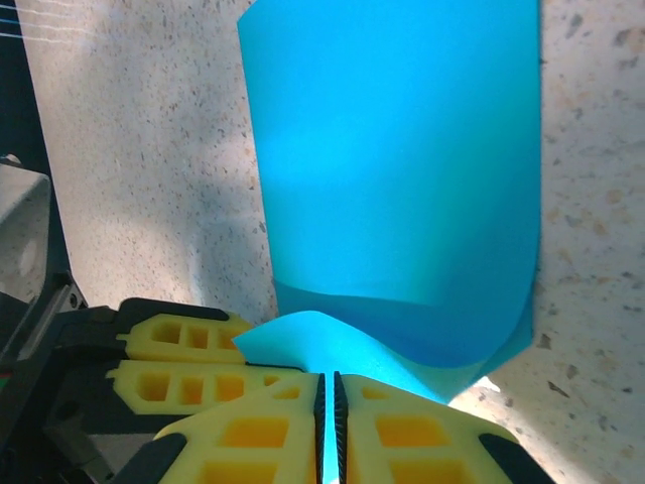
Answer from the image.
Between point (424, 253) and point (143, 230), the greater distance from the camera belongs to point (143, 230).
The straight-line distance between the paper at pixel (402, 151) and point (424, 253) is 0.03 m.
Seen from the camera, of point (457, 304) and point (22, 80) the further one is point (22, 80).
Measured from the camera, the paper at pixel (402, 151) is 0.10 m away.
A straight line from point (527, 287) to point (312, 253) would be 0.07 m long.
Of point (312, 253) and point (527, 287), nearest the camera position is point (527, 287).
